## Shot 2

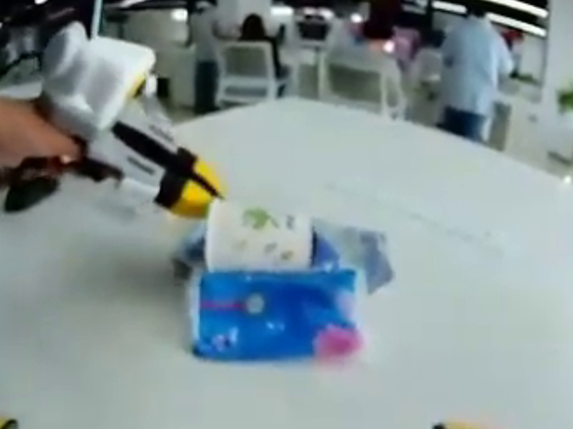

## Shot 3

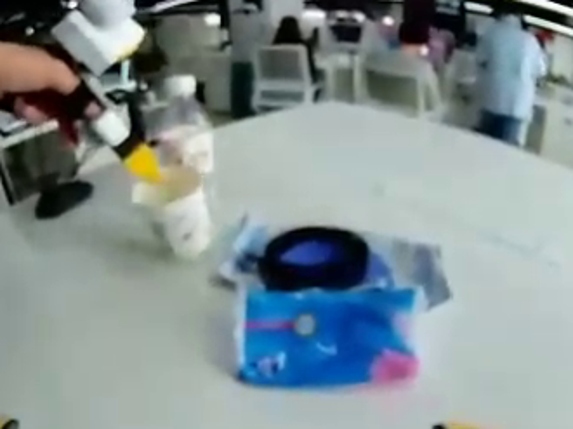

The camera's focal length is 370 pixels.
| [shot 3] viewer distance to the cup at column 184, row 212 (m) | 0.33 |
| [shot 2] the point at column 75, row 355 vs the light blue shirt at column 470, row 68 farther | light blue shirt at column 470, row 68 |
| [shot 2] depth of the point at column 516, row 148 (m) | 2.55 |
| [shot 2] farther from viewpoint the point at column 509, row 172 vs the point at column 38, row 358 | point at column 509, row 172 |
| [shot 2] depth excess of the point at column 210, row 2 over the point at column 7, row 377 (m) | 3.06 |
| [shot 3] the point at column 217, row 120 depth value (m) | 3.91 |
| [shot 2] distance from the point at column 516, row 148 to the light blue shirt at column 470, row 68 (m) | 0.81 |
